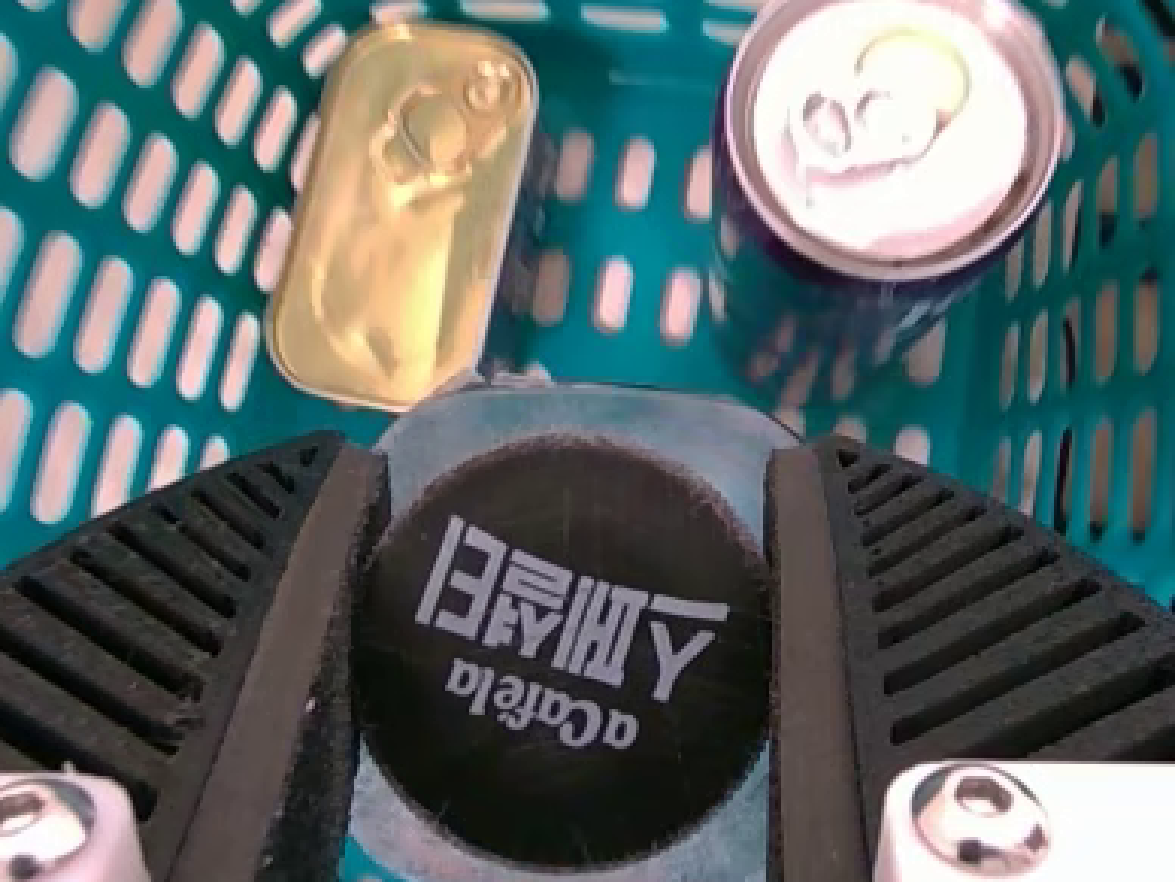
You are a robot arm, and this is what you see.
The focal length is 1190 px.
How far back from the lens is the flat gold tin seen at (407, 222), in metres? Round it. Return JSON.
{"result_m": 0.30}
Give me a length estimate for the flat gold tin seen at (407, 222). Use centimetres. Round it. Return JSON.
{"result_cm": 10}
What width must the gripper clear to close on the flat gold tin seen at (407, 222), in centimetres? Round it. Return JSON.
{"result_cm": 6}
